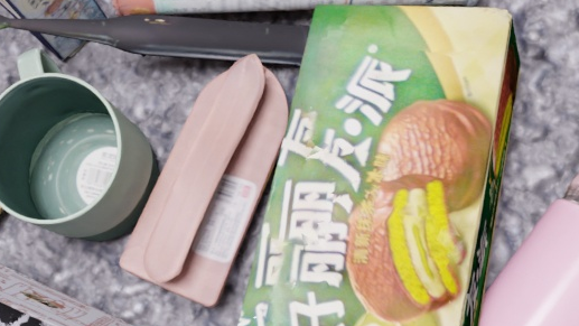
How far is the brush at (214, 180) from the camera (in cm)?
60.7
